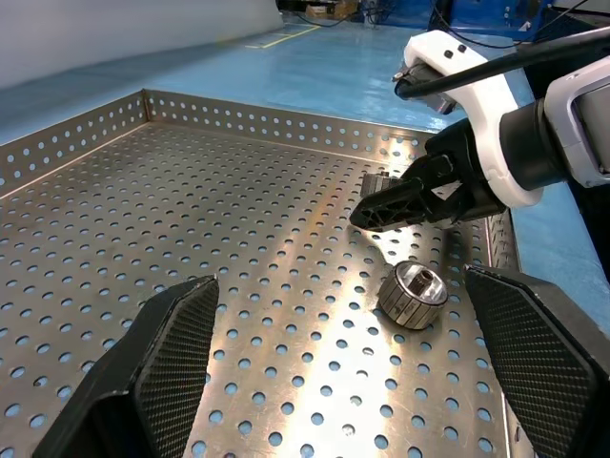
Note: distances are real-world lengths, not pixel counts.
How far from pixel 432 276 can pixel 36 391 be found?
0.212m

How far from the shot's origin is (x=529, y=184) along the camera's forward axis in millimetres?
203

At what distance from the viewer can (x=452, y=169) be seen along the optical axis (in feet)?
0.741

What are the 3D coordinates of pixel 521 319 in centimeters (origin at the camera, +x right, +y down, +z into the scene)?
(4.5, 1.8, 7.8)

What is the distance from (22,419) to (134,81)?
20.98 inches

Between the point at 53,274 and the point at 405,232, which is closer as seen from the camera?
the point at 53,274

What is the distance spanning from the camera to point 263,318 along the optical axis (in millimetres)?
214

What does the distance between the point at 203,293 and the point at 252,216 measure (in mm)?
202

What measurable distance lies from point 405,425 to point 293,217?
0.169m

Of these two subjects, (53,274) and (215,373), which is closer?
(215,373)

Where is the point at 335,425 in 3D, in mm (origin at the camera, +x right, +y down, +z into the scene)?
(14, 87, 168)

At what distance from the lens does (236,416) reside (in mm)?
168

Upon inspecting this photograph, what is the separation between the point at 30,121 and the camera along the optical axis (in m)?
0.437

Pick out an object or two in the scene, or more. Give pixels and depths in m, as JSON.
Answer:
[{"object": "roller", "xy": [411, 293], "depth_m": 0.210}]

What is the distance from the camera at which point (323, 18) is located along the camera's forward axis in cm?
113.8

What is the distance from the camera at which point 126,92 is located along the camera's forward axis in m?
0.537

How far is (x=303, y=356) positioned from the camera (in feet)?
0.647

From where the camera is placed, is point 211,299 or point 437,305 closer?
point 211,299
